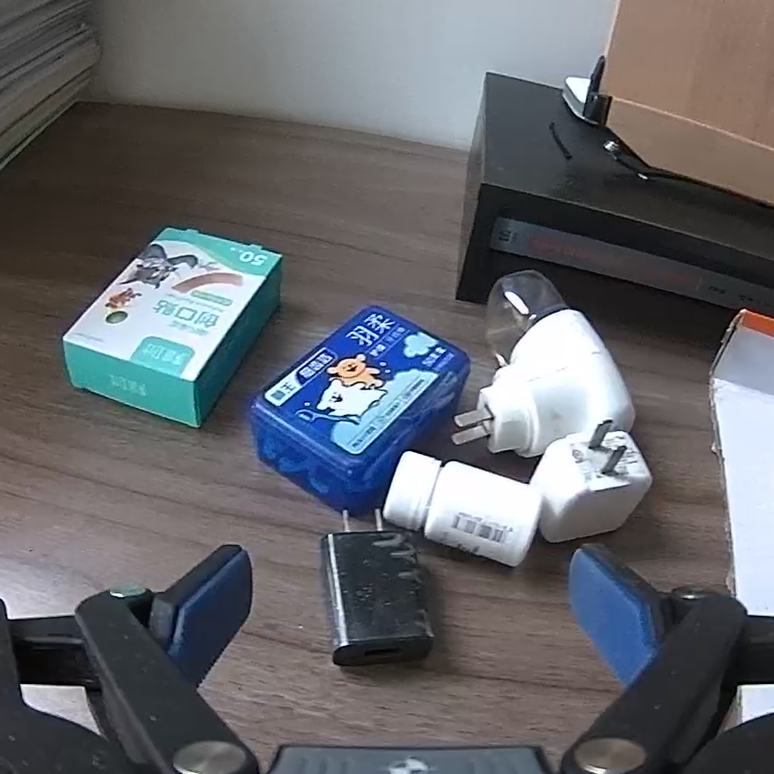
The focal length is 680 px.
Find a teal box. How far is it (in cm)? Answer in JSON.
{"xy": [165, 336], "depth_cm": 28.2}
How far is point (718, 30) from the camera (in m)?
0.329
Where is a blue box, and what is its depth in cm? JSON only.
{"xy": [336, 423], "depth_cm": 26.3}
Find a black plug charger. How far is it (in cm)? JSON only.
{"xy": [372, 570], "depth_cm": 23.3}
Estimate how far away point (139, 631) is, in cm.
8.6
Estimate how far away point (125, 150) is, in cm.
46.0
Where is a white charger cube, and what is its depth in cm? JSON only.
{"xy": [589, 480], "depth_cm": 25.2}
